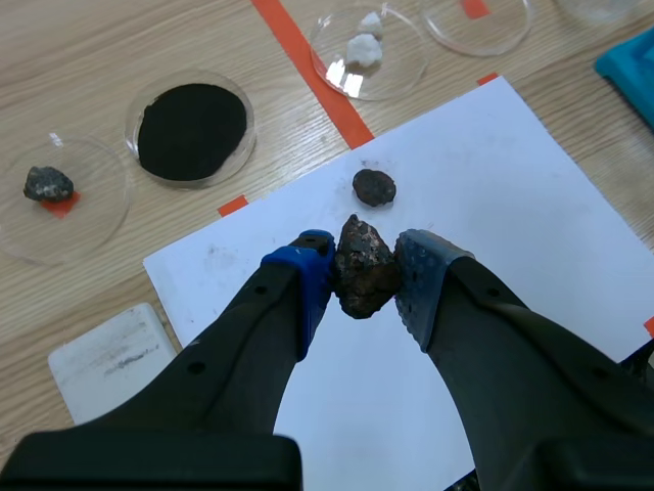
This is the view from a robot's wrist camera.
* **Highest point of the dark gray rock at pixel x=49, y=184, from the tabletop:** 1.9 cm
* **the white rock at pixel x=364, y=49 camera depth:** 29.6 cm
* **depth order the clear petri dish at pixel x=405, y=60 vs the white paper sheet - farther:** the clear petri dish
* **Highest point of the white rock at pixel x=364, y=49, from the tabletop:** 1.7 cm
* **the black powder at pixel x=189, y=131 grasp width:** 7.5 cm
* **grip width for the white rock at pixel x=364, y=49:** 2.5 cm
